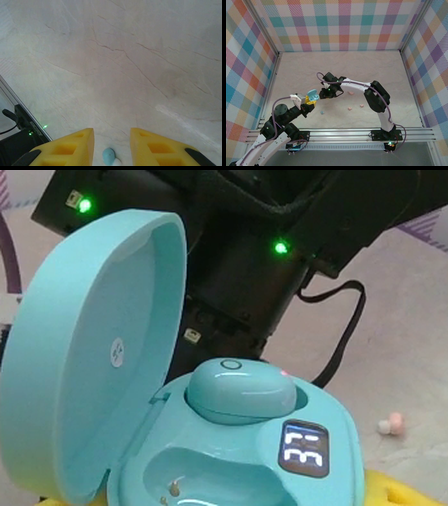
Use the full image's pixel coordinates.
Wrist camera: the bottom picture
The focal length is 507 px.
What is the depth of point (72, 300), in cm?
6.0
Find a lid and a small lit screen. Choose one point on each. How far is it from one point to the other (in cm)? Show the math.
Lid: at (93, 354), depth ~ 7.8 cm
Small lit screen: at (302, 451), depth ~ 8.4 cm
Offset in the image plane ~ 3.7 cm
Depth offset = 8.4 - 7.8 = 0.6 cm
Distance = sqrt(offset in the image plane**2 + depth offset**2) = sqrt(3.7**2 + 0.6**2) = 3.7 cm
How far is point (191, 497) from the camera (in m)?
0.077
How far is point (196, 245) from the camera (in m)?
0.234
